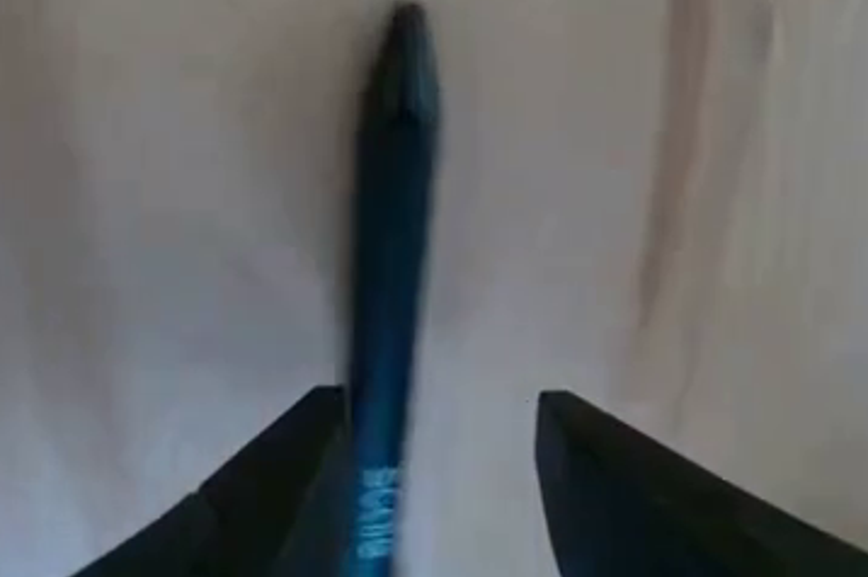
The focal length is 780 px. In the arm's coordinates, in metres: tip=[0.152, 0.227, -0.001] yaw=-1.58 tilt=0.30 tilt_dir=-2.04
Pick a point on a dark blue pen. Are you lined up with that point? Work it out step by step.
Dark blue pen: at (391, 224)
Spot straight below the gripper: (405, 354)
Gap right in the image ~ -0.004 m
Gap up in the image ~ 0.025 m
Image right, in the arm's axes = (cos(yaw), sin(yaw)) = (cos(-1.58), sin(-1.58)) = (-0.009, -1.000)
Image up, in the arm's axes = (-sin(yaw), cos(yaw)) = (1.000, -0.009)
Move = gap right * image right + gap up * image up = -0.004 * (-0.009, -1.000) + 0.025 * (1.000, -0.009) = (0.025, 0.004) m
Target = tip + move = (0.152, 0.227) + (0.025, 0.004) = (0.177, 0.231) m
Length of the move = sqrt(0.025**2 + 0.004**2) = 0.025 m
Lined up (within 0.02 m)? 0.025 >= 0.02, so no
